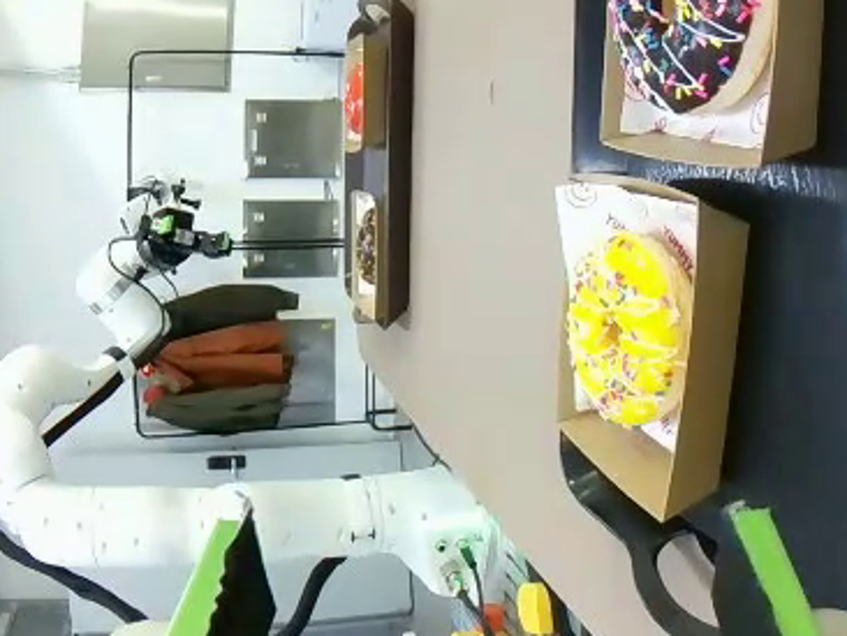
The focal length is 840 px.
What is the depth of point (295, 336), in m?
4.352
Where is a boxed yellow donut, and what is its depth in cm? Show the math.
Pixel: (658, 257)
Endpoints: (651, 183), (651, 514)
Apparent size = 514 − 183 = 331 px
Real size ≈ 15.2 cm
Distance from the camera = focal length × real size ÷ apparent size = 840 × 15.2 ÷ 331 = 38.6 cm
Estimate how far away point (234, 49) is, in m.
4.061
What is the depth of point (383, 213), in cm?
93.1
